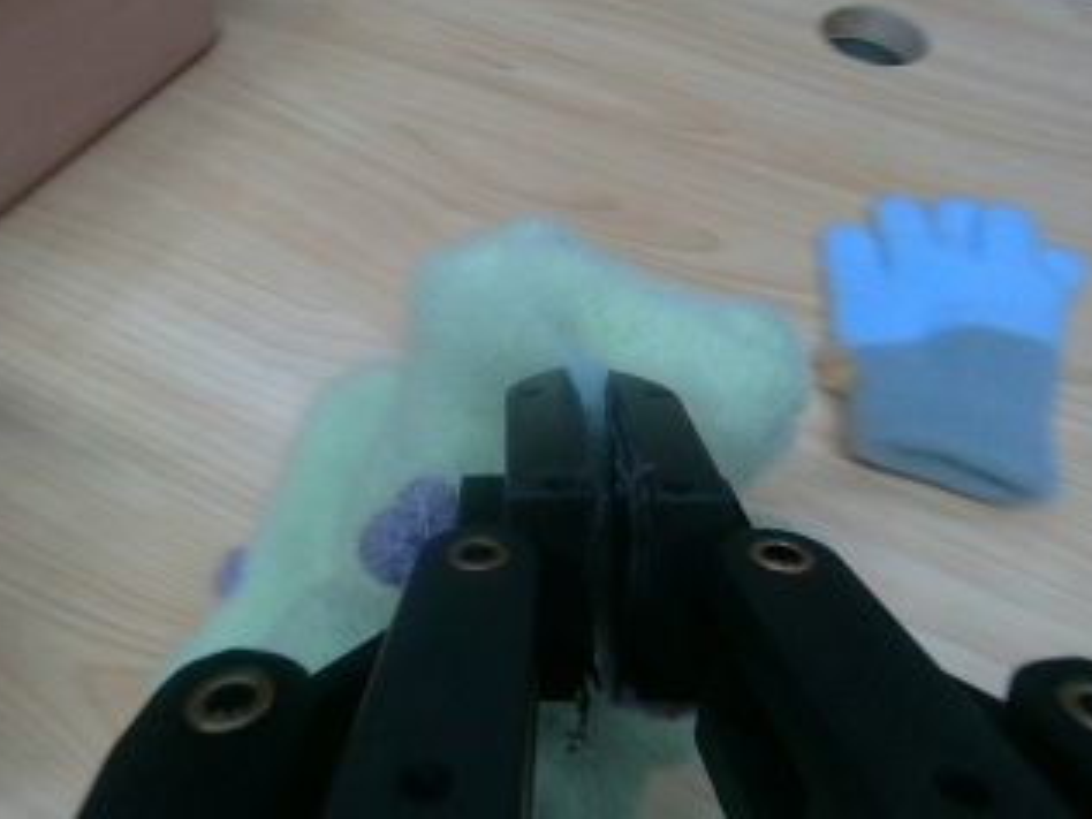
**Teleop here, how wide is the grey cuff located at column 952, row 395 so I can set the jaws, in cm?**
5.9 cm or so.

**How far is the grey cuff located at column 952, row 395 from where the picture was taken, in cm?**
The grey cuff located at column 952, row 395 sits about 22.4 cm away.

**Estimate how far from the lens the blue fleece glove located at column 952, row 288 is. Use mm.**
254 mm, roughly.

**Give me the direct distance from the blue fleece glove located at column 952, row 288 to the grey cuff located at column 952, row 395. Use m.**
Best guess: 0.051 m.

